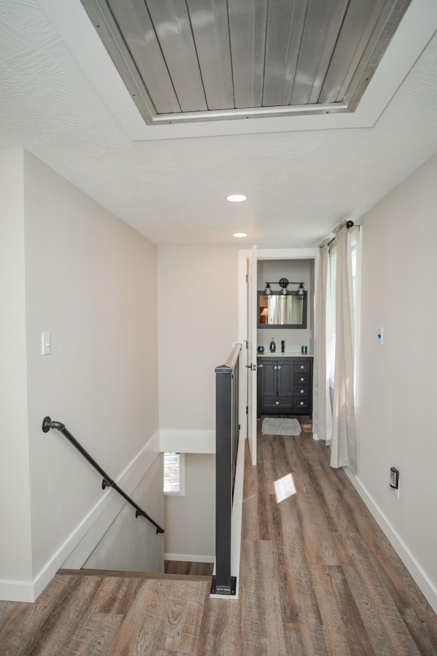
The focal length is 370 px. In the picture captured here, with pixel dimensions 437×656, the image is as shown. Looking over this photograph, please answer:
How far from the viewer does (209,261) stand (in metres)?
4.70

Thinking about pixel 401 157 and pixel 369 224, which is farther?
pixel 369 224

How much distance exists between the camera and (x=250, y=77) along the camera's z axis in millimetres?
1314

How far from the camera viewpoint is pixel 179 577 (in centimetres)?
210

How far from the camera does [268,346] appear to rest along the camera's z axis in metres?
5.70

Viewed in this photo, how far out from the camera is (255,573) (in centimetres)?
217

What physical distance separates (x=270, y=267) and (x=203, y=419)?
2.50 meters

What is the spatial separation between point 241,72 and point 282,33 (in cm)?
19

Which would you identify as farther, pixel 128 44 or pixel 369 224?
pixel 369 224

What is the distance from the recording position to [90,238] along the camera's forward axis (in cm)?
274

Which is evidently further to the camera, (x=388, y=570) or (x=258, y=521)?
(x=258, y=521)

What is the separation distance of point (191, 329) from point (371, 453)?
2591 mm

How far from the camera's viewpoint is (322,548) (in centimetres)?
241

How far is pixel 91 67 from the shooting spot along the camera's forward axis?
1.27m

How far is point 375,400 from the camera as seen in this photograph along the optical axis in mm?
2826

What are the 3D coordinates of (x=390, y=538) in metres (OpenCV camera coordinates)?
(1.14, 1.40, 2.45)

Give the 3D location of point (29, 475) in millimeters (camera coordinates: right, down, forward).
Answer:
(-1000, 779, 1961)

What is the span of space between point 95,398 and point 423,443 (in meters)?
2.22

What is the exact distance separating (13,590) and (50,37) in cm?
251

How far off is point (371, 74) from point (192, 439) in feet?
14.1

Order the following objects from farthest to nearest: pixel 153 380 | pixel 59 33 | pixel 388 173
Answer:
pixel 153 380 → pixel 388 173 → pixel 59 33

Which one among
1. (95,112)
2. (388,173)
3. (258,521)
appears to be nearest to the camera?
(95,112)

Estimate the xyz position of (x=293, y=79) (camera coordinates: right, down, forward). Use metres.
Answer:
(0.27, -0.89, 1.33)
